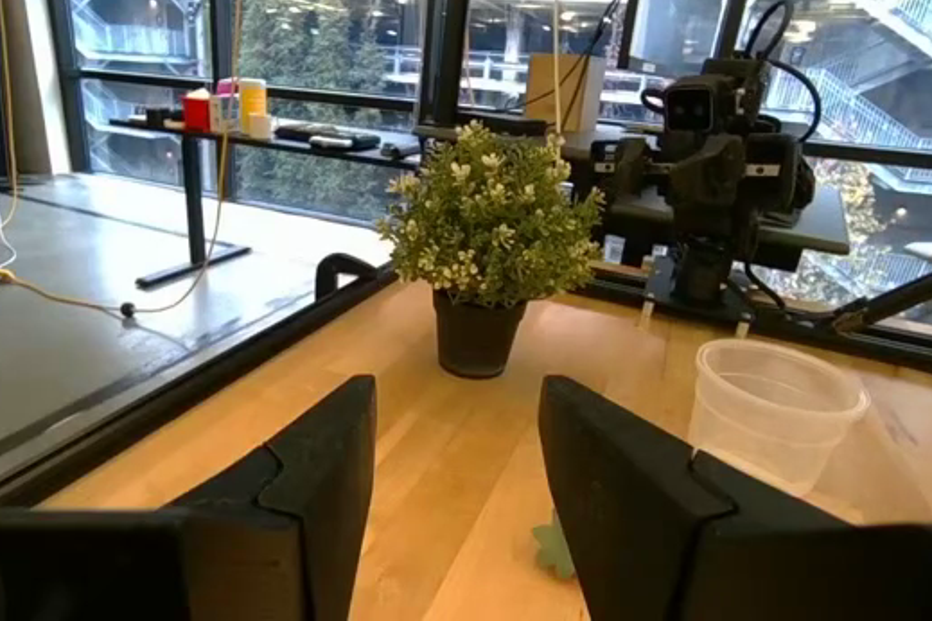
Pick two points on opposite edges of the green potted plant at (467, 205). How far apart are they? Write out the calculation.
True size ~ 14.8 cm
Edges: (429, 151), (533, 298)
Apparent size = sqrt((533 - 429)**2 + (298 - 151)**2) = 180 px
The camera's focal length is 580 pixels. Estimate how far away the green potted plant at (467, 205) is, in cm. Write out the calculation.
Distance from the camera = focal length * true size / apparent size = 580 * 14.8 / 180 = 47.7 cm
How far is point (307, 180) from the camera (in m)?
3.886
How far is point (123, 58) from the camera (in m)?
4.281
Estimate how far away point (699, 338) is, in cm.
66.1
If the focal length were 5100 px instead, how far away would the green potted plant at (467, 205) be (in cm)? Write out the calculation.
Distance from the camera = focal length * true size / apparent size = 5100 * 14.8 / 180 = 419.3 cm
